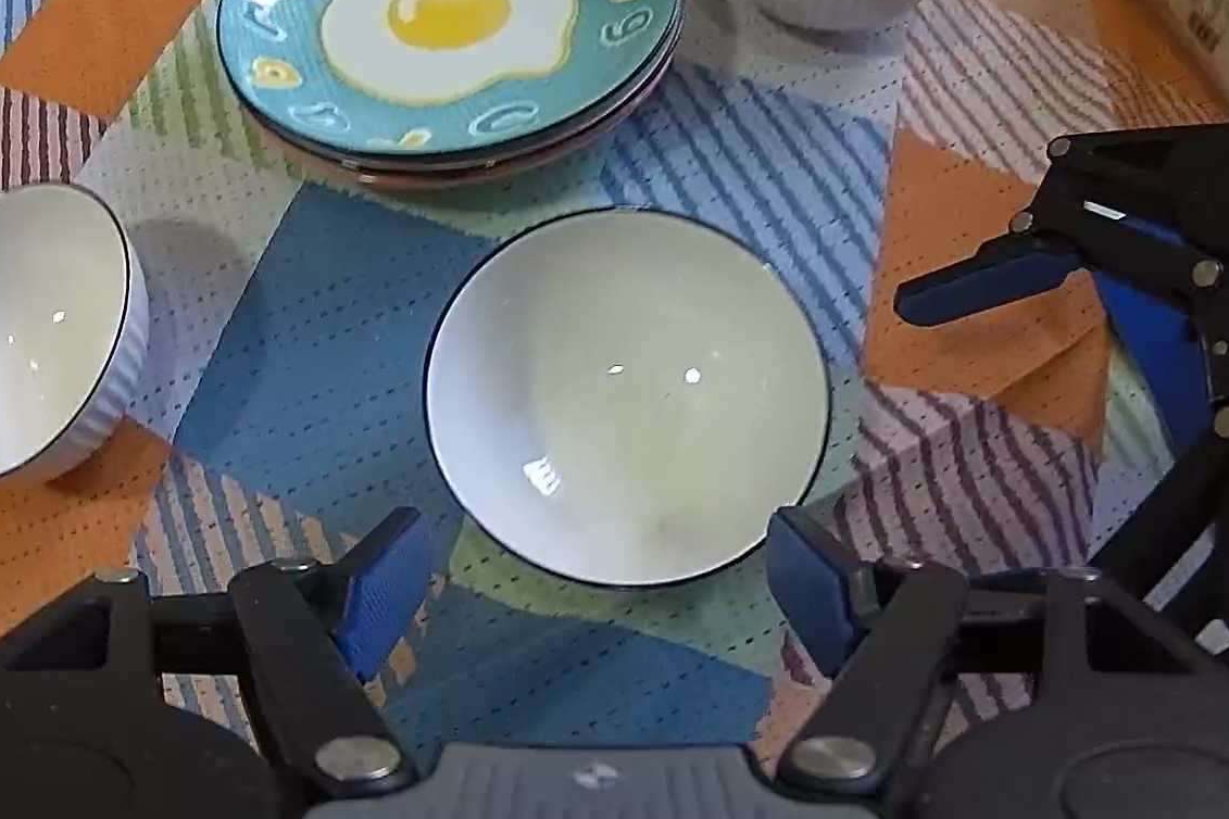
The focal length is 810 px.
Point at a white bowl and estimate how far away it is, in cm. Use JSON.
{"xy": [625, 381], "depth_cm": 29.2}
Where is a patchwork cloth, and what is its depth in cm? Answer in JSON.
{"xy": [993, 440], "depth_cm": 28.9}
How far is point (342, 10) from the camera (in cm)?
33.9
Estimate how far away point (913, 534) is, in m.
0.28
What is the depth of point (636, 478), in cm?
27.9
